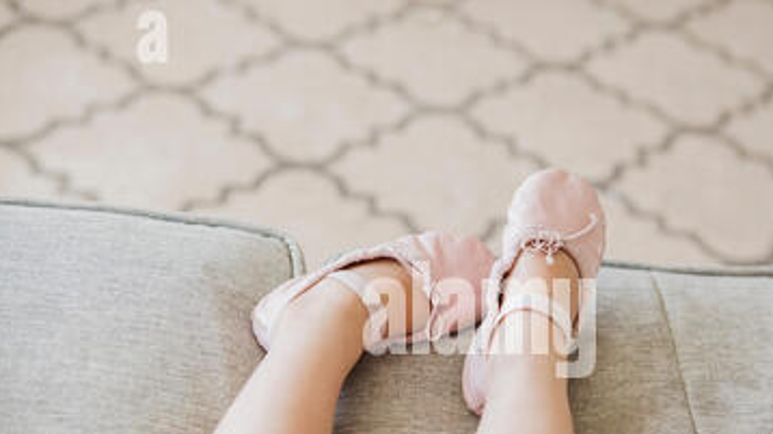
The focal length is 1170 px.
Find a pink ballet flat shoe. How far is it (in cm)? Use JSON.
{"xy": [549, 234], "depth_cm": 56.7}
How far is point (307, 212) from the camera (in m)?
0.742
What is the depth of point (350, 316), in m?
0.497
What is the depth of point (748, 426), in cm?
48.4
